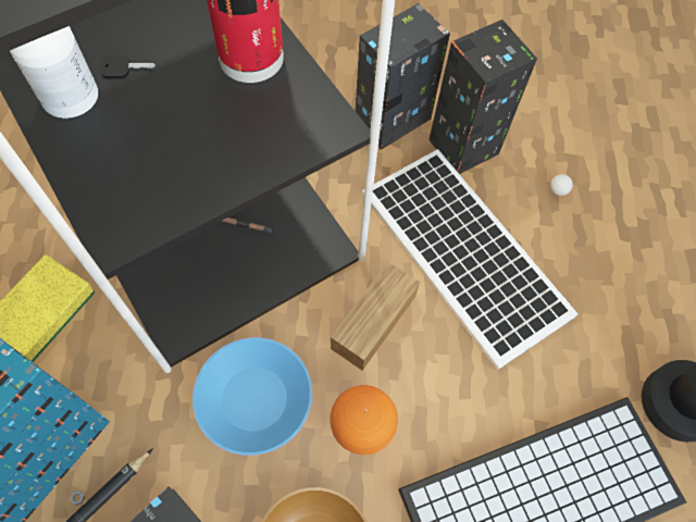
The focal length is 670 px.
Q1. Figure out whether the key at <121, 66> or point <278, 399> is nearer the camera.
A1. Should be the key at <121, 66>.

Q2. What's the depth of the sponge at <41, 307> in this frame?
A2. The depth is 0.824 meters.

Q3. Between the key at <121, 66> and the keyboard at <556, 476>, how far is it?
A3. Roughly 0.647 meters.

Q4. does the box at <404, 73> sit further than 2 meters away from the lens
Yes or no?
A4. no

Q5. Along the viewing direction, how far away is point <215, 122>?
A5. Estimated at 0.651 meters.

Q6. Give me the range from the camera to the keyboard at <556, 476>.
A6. I'd estimate 0.766 meters.

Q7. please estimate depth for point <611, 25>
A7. I'd say 1.093 meters.

